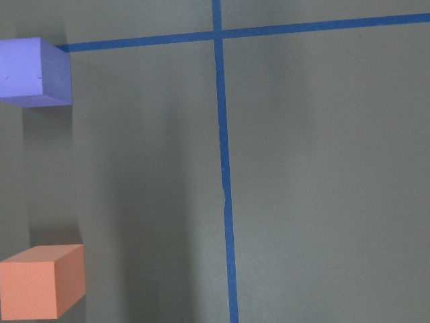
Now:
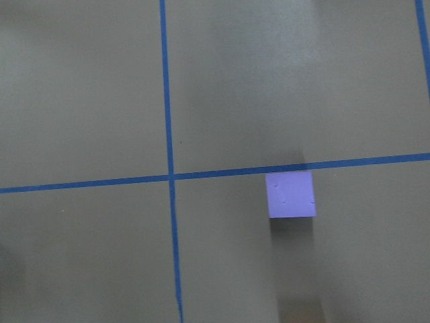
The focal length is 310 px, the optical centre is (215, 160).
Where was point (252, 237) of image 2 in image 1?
[2, 137]
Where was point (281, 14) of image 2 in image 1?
out of view
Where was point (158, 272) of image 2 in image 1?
out of view
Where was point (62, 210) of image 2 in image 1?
out of view
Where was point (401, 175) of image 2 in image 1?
[173, 58]
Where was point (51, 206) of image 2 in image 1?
out of view
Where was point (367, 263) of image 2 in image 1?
[131, 163]
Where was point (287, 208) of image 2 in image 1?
[10, 85]
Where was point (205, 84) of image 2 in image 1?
out of view
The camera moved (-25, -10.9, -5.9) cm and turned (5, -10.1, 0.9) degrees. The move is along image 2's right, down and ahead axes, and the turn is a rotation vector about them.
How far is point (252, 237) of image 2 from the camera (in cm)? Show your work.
Match in image 1: (2, 137)
Lens distortion: small
With the camera's turn undone = (2, 137) rotated by (-5, 10.1, -0.9) degrees = (75, 168)
Disparity in x = 75 - 252 = -177 px
Pixels from centre = 75 - 215 = -140 px
Depth = (focal length * move right - pixels from centre * move ahead) / disparity = (310 * (-25) - (-140) * (-5.9)) / (-177) = (-7750 - 826) / (-177) = -8576 / (-177) = 48.5 cm
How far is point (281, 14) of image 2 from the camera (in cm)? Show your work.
Match in image 1: out of view, so can't triangulate
Depth ≈ 50.0 cm
